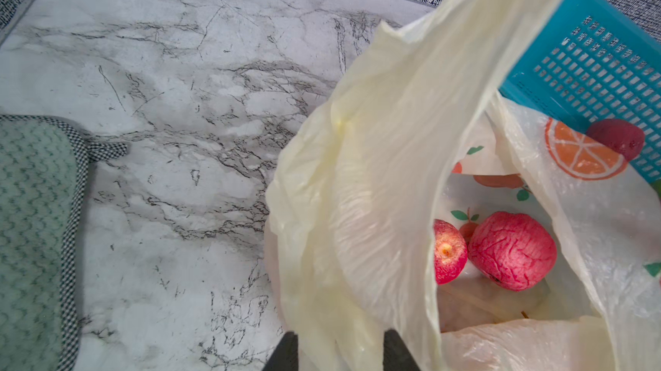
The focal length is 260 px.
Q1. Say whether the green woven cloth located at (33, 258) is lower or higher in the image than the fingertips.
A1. Higher

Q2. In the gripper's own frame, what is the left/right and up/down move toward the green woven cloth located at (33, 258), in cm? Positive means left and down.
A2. (+21.7, +3.2)

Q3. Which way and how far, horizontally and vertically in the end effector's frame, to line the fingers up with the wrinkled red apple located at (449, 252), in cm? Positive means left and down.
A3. (-9.2, +4.5)

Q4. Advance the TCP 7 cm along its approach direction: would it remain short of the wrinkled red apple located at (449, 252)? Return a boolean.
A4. True

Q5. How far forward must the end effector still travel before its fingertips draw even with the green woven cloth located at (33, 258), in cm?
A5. 8.3

